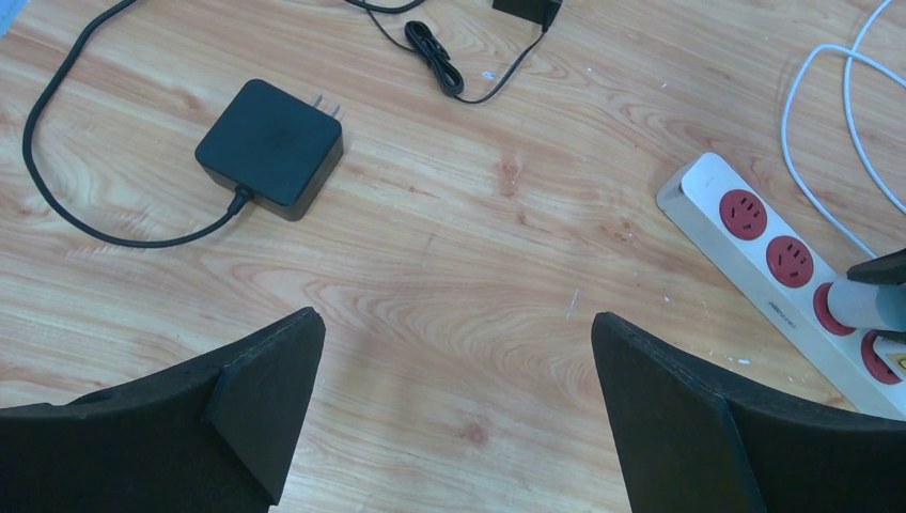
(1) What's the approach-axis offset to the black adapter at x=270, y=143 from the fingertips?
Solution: approx. 13.4 cm
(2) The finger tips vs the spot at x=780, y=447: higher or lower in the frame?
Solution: higher
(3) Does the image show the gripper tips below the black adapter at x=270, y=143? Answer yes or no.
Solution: yes
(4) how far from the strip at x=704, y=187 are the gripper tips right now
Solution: approx. 24.5 cm
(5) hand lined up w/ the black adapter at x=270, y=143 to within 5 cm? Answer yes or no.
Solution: no
